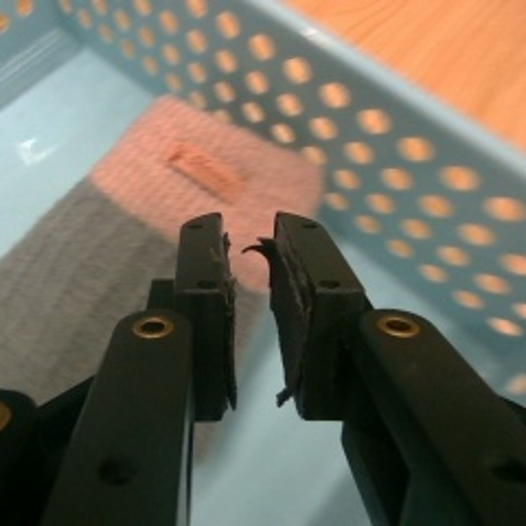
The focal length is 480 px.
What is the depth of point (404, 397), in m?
0.061
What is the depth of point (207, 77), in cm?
19.2
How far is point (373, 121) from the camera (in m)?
0.145
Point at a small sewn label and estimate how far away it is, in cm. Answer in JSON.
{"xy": [211, 172], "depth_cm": 17.8}
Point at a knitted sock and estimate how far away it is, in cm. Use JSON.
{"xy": [18, 336], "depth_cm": 17.9}
